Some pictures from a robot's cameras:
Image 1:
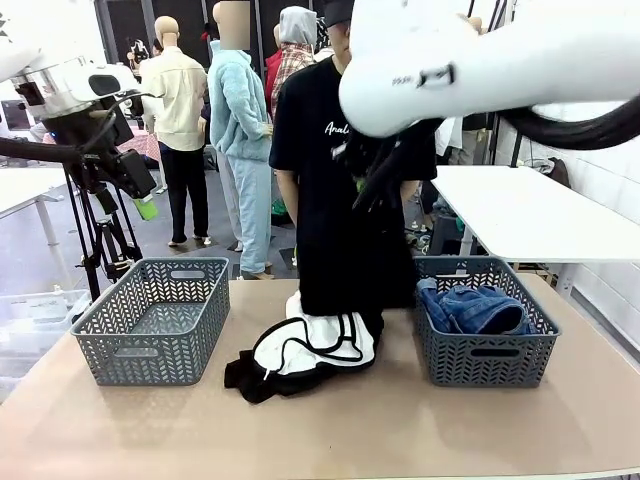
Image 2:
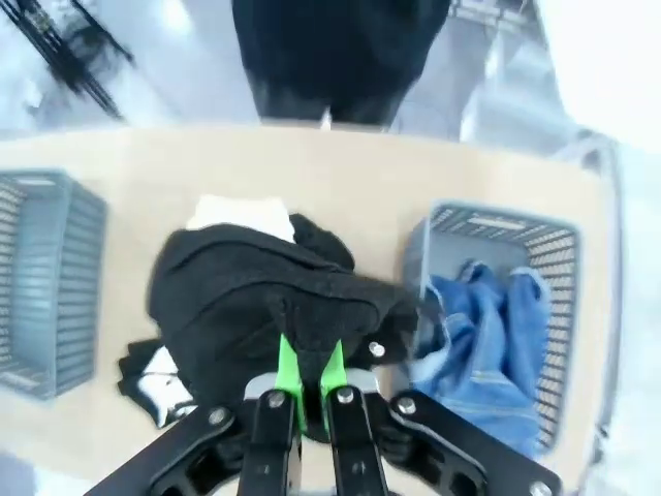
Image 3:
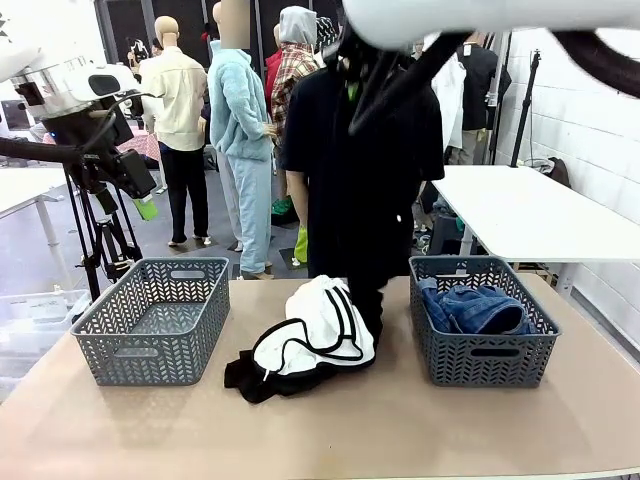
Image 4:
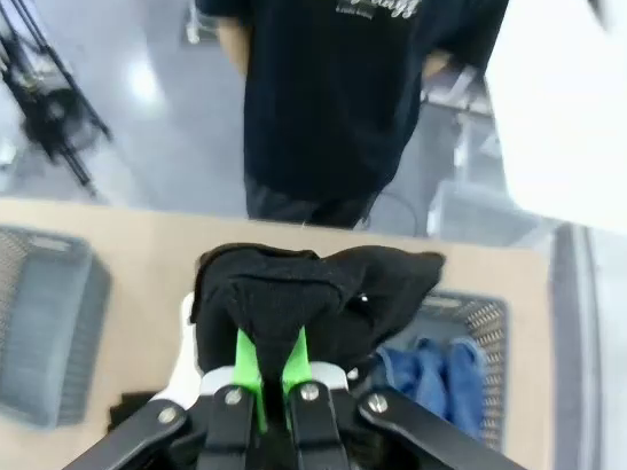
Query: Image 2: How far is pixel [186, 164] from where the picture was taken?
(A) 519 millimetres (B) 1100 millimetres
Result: (A) 519 millimetres
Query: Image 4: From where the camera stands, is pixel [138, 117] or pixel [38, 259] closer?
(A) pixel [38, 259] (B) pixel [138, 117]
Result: (A) pixel [38, 259]
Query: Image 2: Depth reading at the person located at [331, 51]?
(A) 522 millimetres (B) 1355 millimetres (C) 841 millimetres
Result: (A) 522 millimetres
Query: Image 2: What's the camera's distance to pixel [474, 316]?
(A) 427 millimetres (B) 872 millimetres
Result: (A) 427 millimetres
